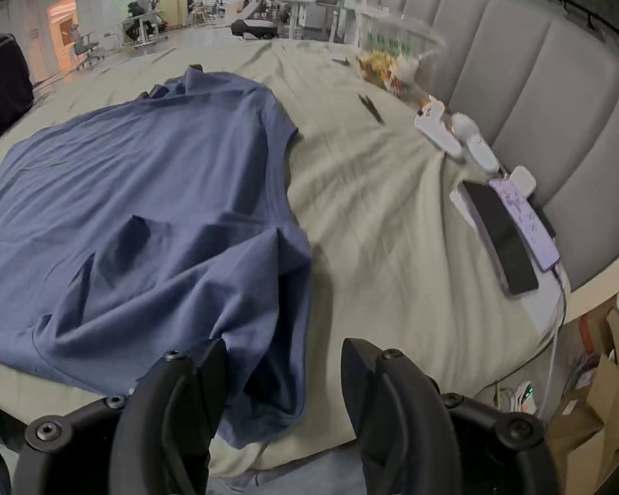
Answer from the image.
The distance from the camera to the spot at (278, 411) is 148 millimetres.
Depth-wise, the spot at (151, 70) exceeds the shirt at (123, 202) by 242 millimetres.
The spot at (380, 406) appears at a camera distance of 85 millimetres.
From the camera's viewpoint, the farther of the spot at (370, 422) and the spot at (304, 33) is the spot at (304, 33).
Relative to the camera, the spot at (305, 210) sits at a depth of 220 millimetres.
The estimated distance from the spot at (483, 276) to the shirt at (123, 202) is 388 millimetres.
